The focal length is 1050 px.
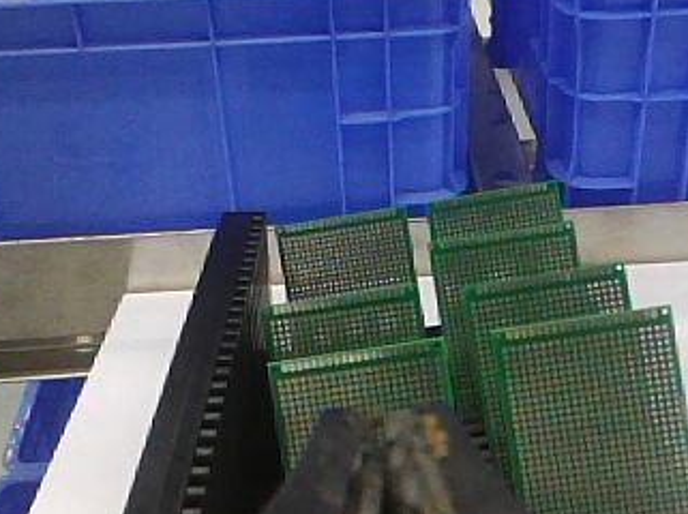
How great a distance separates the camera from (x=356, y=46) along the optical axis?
0.56m

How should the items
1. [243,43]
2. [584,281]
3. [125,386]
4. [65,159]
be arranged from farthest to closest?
[65,159] > [243,43] > [125,386] > [584,281]

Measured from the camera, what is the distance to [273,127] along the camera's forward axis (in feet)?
1.94

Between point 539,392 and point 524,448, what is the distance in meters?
0.02

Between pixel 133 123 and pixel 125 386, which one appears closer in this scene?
pixel 125 386

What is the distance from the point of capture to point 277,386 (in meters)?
0.35

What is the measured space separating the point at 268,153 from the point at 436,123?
0.10m

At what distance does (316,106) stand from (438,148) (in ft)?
0.25

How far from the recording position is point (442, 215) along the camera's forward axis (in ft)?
1.53

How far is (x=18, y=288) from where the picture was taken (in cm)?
62.7

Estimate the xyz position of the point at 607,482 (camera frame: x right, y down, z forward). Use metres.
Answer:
(0.088, 0.075, 0.349)

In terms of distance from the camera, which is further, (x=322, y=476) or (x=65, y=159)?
(x=65, y=159)

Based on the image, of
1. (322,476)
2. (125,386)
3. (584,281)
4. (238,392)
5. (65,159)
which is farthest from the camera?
(65,159)

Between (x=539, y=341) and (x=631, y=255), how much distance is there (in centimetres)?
30.1

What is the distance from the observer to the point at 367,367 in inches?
13.82

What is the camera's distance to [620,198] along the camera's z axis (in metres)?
0.62

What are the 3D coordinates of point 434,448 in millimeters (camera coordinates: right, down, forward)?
(9, 19, 107)

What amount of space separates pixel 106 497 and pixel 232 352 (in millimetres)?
124

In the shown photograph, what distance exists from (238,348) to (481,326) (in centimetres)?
8.9

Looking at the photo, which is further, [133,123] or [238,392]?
[133,123]

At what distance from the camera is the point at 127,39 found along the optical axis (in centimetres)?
55.7

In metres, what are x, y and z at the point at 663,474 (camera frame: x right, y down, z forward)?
(0.106, 0.072, 0.348)

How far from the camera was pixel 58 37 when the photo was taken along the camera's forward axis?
0.56m
